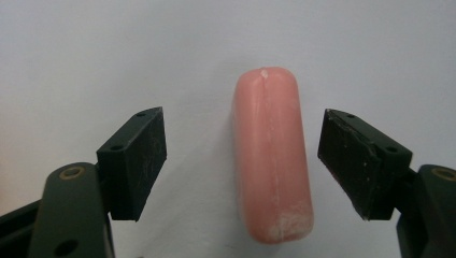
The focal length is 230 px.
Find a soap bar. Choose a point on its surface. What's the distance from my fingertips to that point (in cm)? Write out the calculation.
Where the fingertips would meet: pixel (238, 119), depth: about 10.8 cm
Soap bar: pixel (274, 201), depth: about 9.6 cm
Ahead = object depth - fingertip depth = 9.6 - 10.8 = -1.2 cm
Right of the fingertips: about 1.4 cm
Down from the fingertips: about 3.4 cm
Distance = sqrt(ahead^2 + right^2 + down^2) = sqrt((-1.2)^2 + 1.4^2 + 3.4^2) = 3.9 cm
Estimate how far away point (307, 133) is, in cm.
15.7
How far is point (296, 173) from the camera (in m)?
0.098
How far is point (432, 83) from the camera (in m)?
0.168
